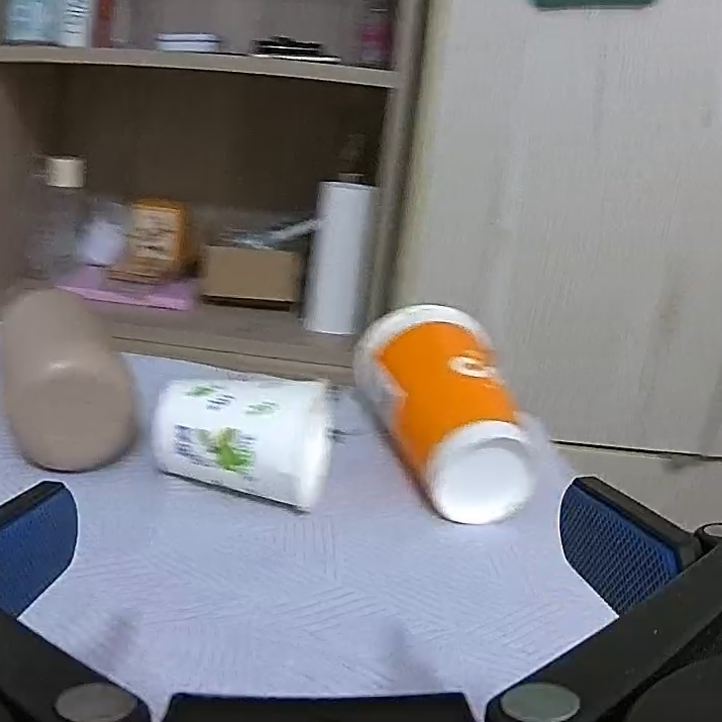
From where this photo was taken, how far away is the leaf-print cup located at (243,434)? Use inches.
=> Around 14.6 inches
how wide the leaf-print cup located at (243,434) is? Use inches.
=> Around 2.3 inches
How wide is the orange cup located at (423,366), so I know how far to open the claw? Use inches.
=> Around 2.8 inches
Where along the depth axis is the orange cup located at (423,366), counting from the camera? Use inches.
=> Around 17.5 inches
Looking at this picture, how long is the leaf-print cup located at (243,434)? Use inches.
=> Around 3.6 inches
